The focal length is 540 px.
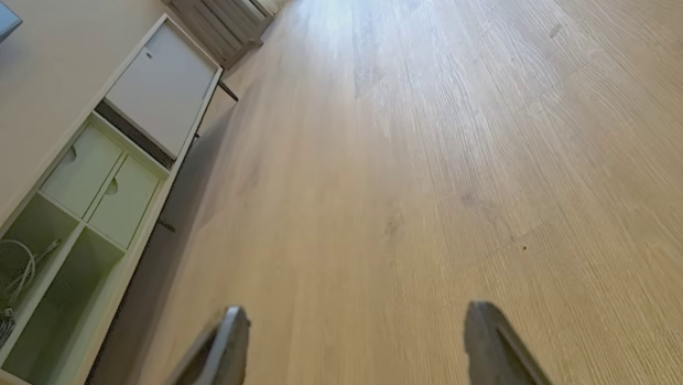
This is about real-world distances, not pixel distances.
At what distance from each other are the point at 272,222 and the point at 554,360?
0.998 m

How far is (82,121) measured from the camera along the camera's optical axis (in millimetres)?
1775

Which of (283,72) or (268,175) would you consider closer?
(268,175)

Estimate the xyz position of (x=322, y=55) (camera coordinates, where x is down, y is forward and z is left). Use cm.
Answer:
(-55.2, 227.4, 7.6)

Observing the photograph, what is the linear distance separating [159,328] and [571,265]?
126.7cm

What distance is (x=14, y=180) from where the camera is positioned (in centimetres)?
192.8

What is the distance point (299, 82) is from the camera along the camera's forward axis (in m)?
2.269

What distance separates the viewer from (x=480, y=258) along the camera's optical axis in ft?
2.729

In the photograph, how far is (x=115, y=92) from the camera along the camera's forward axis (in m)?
2.022

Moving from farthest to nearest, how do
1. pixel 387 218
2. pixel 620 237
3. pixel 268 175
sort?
pixel 268 175, pixel 387 218, pixel 620 237

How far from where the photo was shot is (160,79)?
7.583ft

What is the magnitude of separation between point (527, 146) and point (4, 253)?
139.6 centimetres

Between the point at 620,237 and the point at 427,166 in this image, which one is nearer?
the point at 620,237

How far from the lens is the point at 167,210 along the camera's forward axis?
2.429 metres

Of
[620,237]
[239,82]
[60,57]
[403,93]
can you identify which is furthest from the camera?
[239,82]

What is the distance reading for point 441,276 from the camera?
34.29 inches

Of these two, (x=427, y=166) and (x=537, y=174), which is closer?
(x=537, y=174)

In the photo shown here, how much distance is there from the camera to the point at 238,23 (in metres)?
3.608

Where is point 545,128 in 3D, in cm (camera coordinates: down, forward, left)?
(-10.7, 93.1, -34.8)

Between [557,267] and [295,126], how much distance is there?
132.1cm

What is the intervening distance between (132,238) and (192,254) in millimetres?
209

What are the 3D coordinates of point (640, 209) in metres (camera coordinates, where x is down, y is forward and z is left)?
(0.021, 0.685, -0.380)

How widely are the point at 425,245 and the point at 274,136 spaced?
117.4 cm
